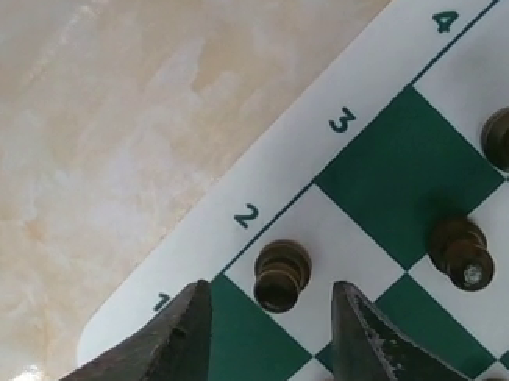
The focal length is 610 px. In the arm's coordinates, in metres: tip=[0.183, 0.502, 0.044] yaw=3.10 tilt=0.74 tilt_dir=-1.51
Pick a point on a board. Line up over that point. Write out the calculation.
Board: pixel (295, 169)
Spot straight below the gripper: (272, 293)
Error right in the picture ≈ 0.004 m
Error up in the picture ≈ 0.029 m
Picture right, in the arm's axes = (cos(yaw), sin(yaw)) = (cos(3.10), sin(3.10)) = (-0.999, 0.042)
Picture up, in the arm's axes = (-sin(yaw), cos(yaw)) = (-0.042, -0.999)
Move = error right × picture right + error up × picture up = 0.004 × (-0.999, 0.042) + 0.029 × (-0.042, -0.999) = (-0.005, -0.029) m
Target = tip + move = (0.183, 0.502) + (-0.005, -0.029) = (0.178, 0.473) m
Length of the move = √((-0.005)² + (-0.029)²) = 0.029 m
Lined up to begin with (within 0.02 m)? 0.029 ≥ 0.02, so no
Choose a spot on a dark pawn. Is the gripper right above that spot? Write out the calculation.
Dark pawn: pixel (283, 275)
Spot straight below the gripper: (272, 293)
Error right in the picture ≈ 0.002 m
Error up in the picture ≈ 0.004 m
Picture right, in the arm's axes = (cos(yaw), sin(yaw)) = (cos(3.10), sin(3.10)) = (-0.999, 0.042)
Picture up, in the arm's axes = (-sin(yaw), cos(yaw)) = (-0.042, -0.999)
Move = error right × picture right + error up × picture up = 0.002 × (-0.999, 0.042) + 0.004 × (-0.042, -0.999) = (-0.002, -0.004) m
Target = tip + move = (0.183, 0.502) + (-0.002, -0.004) = (0.181, 0.498) m
Length of the move = √((-0.002)² + (-0.004)²) = 0.004 m
Lined up (within 0.02 m)? 0.004 < 0.02, so yes
